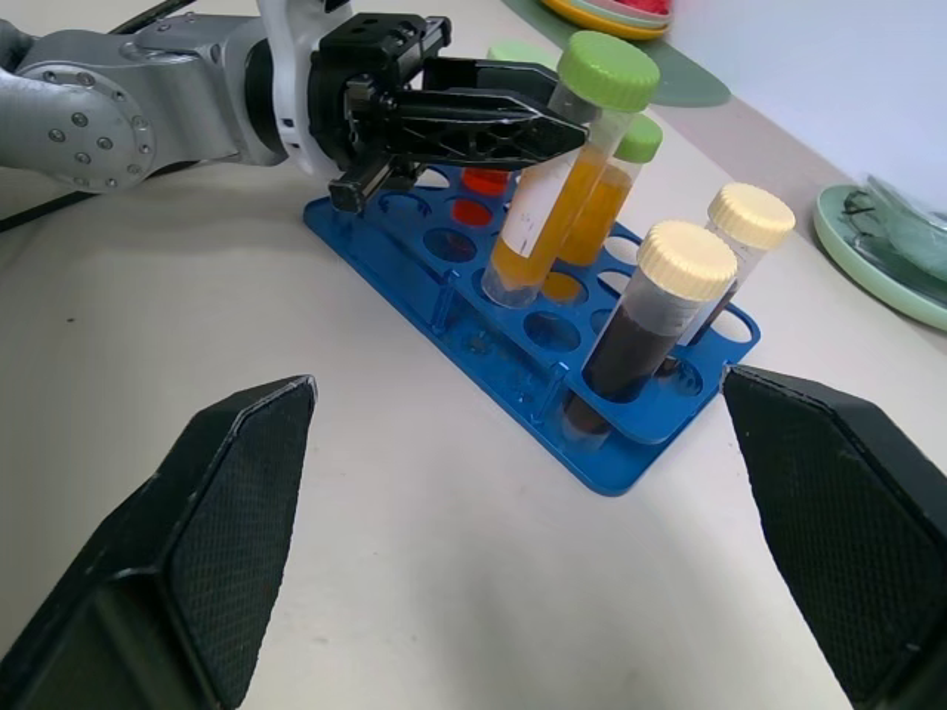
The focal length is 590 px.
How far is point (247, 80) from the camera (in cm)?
25.1
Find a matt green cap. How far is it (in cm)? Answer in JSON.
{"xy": [610, 73], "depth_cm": 20.4}
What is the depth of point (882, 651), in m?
0.06
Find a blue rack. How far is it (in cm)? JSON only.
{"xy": [422, 259], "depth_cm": 28.8}
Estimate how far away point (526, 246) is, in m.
0.26
